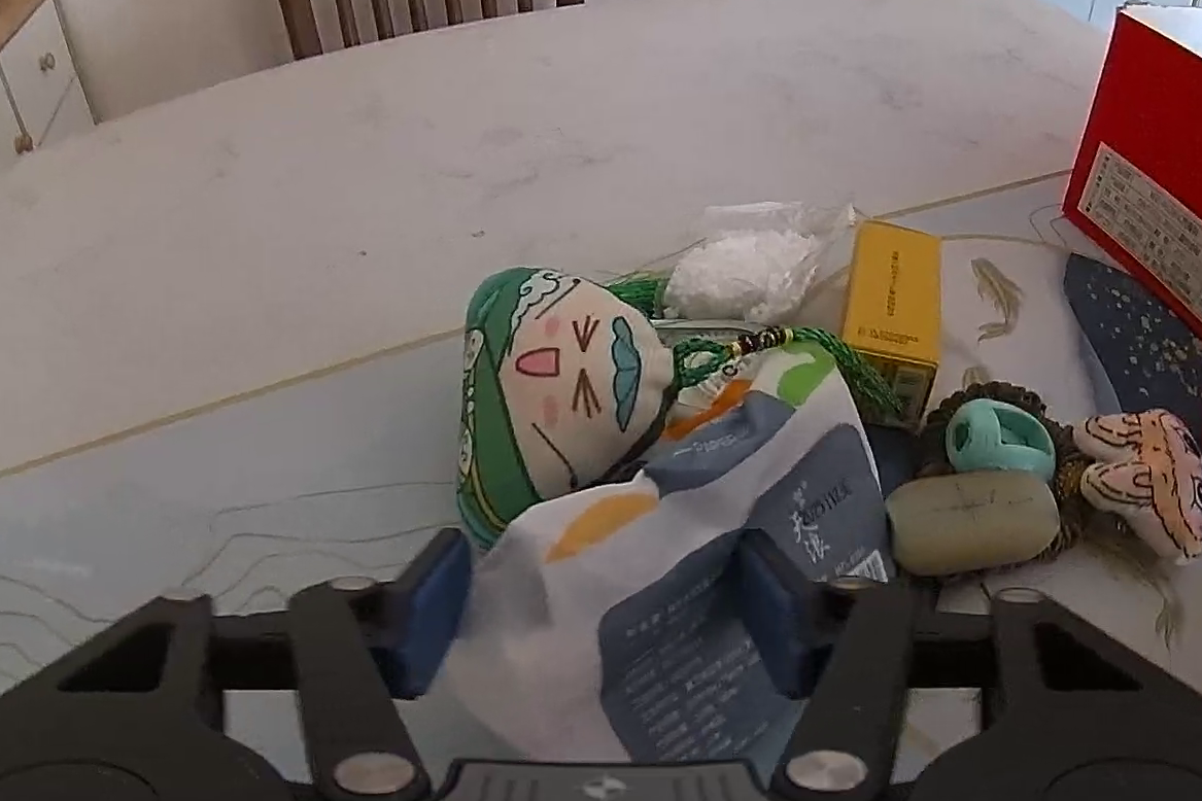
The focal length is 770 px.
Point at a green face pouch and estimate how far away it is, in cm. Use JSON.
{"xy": [548, 397], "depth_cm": 18.0}
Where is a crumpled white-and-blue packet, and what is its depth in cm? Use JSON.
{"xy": [671, 570], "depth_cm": 13.7}
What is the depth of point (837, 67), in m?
0.435
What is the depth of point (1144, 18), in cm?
25.9
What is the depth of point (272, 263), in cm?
31.0
